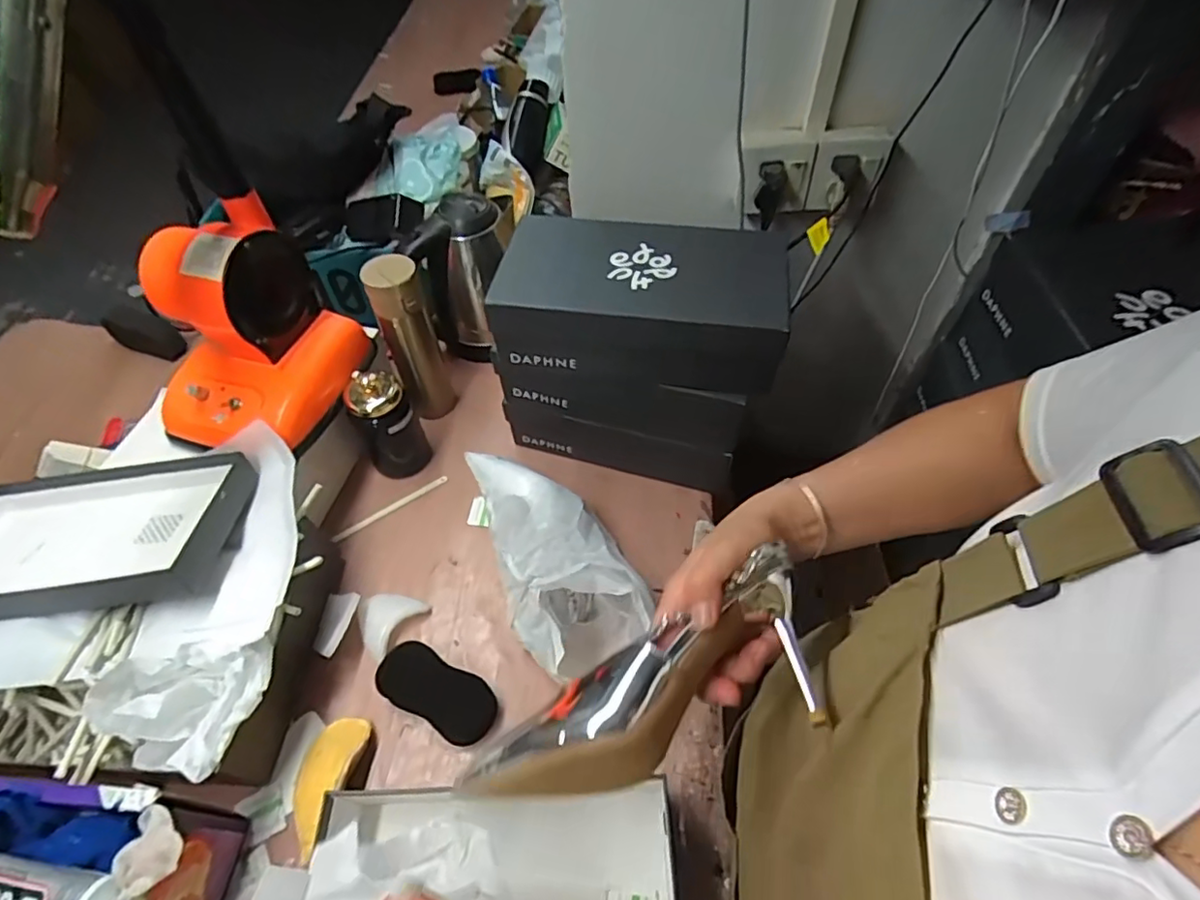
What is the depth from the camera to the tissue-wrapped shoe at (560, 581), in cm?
67.7
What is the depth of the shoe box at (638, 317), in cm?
64.1
